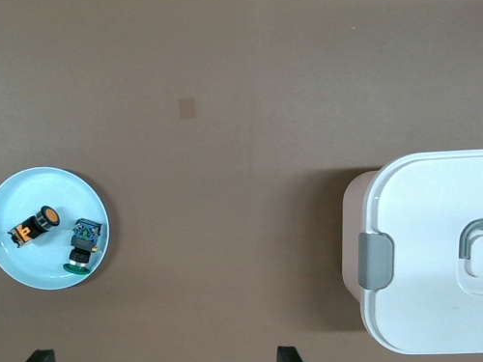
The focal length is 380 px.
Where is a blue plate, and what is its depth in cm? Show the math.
Location: (36, 263)
Edge pixels: (46, 167), (46, 289)
Size in the image = 289 - 167 = 122 px
Actual size ~ 18.4 cm
Distance = focal length * actual size / size in the image = 380 * 18.4 / 122 = 57.3 cm
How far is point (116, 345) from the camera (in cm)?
59.3
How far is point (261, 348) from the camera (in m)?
0.59
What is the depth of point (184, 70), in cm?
54.0
